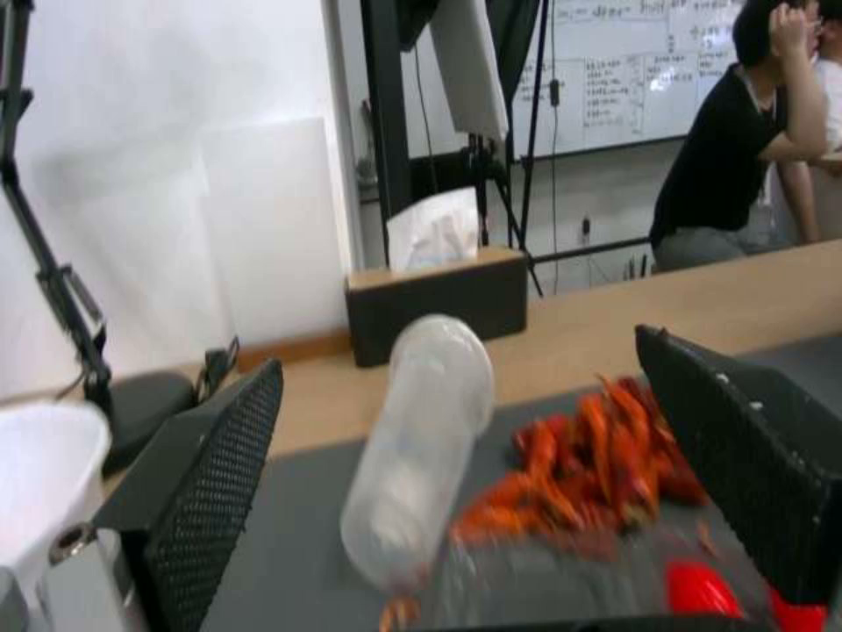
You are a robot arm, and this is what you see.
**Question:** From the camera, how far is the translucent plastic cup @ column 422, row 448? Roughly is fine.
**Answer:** 28cm

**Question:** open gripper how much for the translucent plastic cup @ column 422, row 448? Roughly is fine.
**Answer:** 8cm

